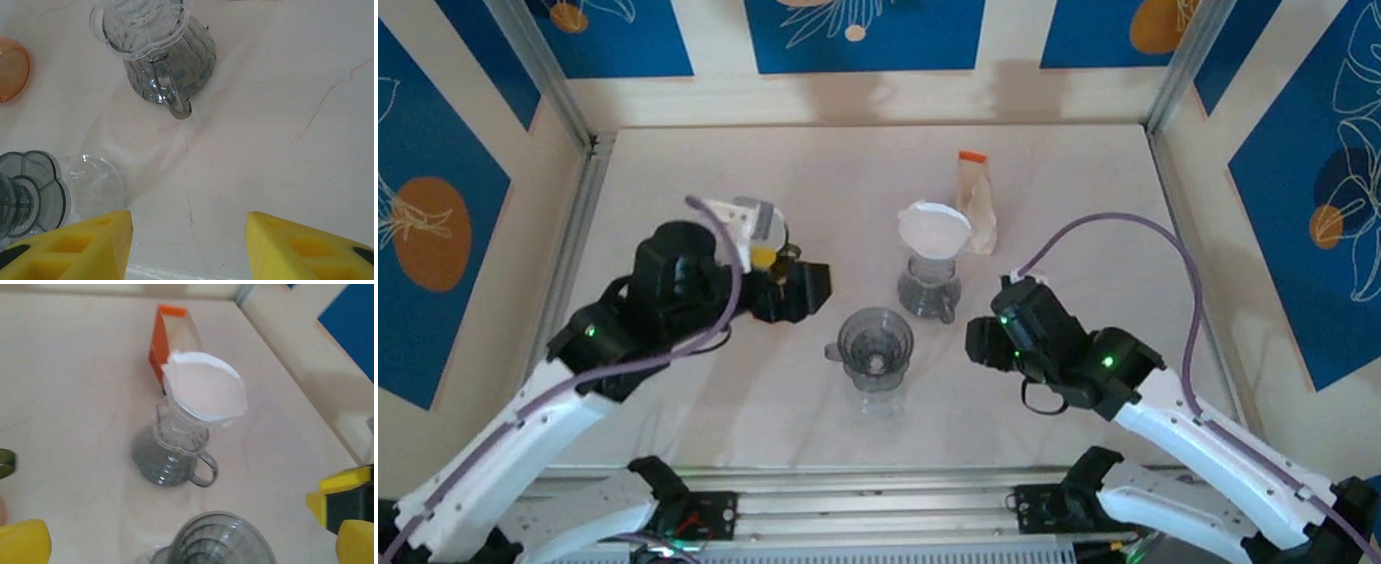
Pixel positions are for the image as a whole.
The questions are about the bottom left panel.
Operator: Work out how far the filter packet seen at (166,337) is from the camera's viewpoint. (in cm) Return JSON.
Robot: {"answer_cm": 47.9}
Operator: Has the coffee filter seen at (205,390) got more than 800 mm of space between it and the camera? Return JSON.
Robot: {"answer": false}
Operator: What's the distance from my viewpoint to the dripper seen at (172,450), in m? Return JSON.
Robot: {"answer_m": 0.384}
